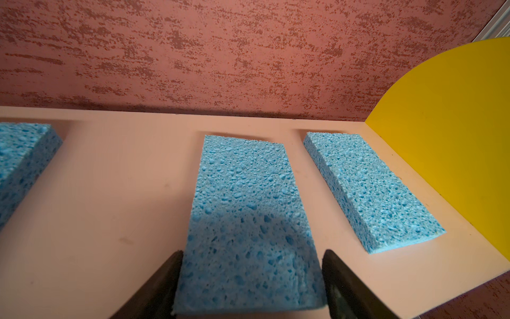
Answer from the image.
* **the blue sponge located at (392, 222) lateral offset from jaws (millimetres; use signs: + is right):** 109
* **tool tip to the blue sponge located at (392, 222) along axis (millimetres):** 42
